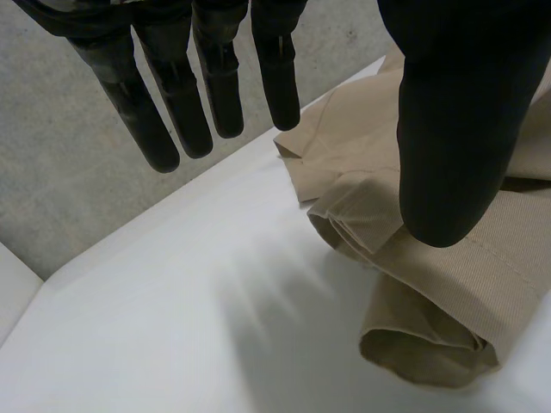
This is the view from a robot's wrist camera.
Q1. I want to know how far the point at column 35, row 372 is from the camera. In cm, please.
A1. 33.3 centimeters from the camera.

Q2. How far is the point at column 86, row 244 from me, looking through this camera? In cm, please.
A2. Depth: 65.1 centimeters.

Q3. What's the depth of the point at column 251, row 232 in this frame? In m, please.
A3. The camera is 0.333 meters from the point at column 251, row 232.

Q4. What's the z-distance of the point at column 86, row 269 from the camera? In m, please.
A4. The point at column 86, row 269 sits about 0.538 meters away.

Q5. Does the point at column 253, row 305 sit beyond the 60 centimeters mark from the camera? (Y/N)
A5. N

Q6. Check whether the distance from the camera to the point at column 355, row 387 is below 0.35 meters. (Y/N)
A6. Y

